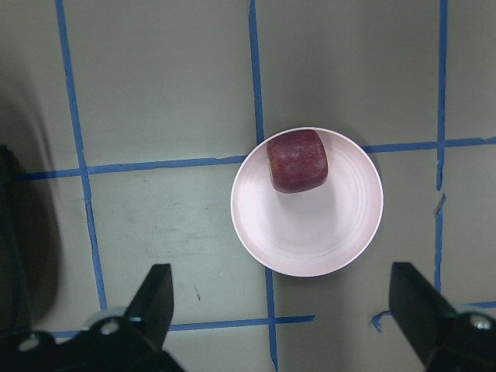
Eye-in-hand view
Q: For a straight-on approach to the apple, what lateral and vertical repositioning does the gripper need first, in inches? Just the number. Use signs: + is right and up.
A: (+1.2, +0.8)
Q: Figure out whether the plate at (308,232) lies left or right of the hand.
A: right
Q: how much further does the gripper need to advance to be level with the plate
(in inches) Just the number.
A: 12.8
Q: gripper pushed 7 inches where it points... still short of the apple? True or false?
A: true
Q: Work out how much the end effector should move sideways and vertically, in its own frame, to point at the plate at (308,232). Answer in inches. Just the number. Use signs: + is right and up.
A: (+2.2, -3.8)
